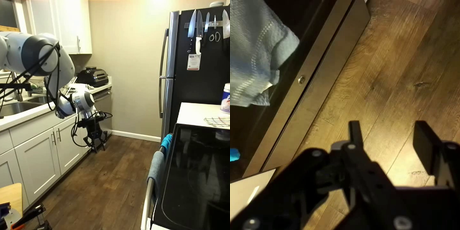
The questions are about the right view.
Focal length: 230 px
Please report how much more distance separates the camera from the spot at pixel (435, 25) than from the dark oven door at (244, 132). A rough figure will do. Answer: around 11 inches
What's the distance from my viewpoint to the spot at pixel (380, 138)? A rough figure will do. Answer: around 38 inches
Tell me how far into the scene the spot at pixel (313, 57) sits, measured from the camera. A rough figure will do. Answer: around 29 inches
